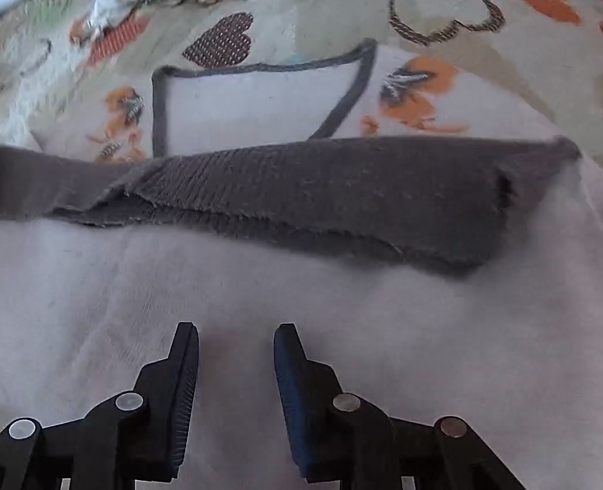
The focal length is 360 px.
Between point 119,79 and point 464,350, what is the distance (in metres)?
0.344

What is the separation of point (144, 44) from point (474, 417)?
1.294 ft

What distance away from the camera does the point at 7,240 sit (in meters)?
0.174

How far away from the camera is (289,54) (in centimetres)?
23.6

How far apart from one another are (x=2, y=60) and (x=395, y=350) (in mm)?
701

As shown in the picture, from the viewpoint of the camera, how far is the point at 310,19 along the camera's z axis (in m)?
0.253

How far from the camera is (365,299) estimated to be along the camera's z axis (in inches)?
5.12

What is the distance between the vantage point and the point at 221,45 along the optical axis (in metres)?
0.265

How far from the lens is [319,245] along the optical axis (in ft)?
0.465

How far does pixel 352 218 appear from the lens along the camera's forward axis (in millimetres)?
135

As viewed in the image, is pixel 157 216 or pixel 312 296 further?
pixel 157 216

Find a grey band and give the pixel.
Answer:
(297, 200)

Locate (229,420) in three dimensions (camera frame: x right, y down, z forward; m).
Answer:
(-0.023, 0.063, 0.115)

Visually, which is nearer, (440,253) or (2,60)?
(440,253)

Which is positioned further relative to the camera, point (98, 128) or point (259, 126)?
point (98, 128)

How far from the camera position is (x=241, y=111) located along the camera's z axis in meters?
0.217

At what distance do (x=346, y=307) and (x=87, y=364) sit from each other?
0.117 meters

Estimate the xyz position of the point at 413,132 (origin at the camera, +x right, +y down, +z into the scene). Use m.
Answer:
(0.059, -0.056, 0.171)
